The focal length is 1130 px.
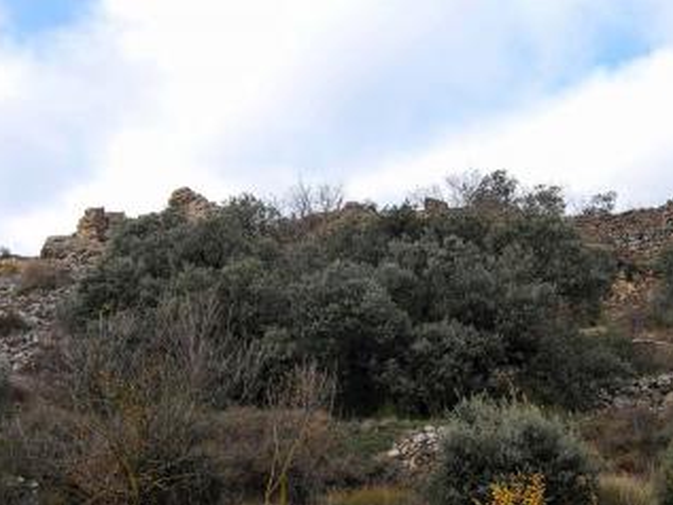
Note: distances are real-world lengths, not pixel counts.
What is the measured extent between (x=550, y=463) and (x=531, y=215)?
1165 cm

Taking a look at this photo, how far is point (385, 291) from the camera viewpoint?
766 inches

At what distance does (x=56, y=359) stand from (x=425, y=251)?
23.1 feet

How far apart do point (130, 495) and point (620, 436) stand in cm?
752

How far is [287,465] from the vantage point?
575 inches

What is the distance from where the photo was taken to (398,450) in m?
16.3

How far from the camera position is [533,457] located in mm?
13754

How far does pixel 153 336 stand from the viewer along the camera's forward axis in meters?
16.9

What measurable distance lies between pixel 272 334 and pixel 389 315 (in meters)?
2.02

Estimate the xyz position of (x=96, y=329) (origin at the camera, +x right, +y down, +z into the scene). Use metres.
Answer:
(-3.92, 1.27, 18.61)

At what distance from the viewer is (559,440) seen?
45.6 feet

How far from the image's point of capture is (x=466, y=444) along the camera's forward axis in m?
14.0

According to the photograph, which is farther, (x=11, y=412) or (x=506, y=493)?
(x=11, y=412)

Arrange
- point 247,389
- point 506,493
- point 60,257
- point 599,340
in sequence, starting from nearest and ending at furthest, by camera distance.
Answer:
point 506,493, point 247,389, point 599,340, point 60,257

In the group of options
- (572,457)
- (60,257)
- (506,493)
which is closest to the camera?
(506,493)

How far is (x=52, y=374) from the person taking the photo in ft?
62.8

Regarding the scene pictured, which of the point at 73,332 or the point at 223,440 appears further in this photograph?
the point at 73,332

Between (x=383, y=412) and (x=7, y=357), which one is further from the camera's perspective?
(x=7, y=357)

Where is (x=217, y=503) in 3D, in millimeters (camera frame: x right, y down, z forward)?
(-1482, 3139, 14064)

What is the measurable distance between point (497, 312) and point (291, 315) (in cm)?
356

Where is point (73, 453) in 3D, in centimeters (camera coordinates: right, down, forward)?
(-331, 252, 1427)

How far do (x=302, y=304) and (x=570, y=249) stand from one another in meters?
7.15

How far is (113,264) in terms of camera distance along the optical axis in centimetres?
2258
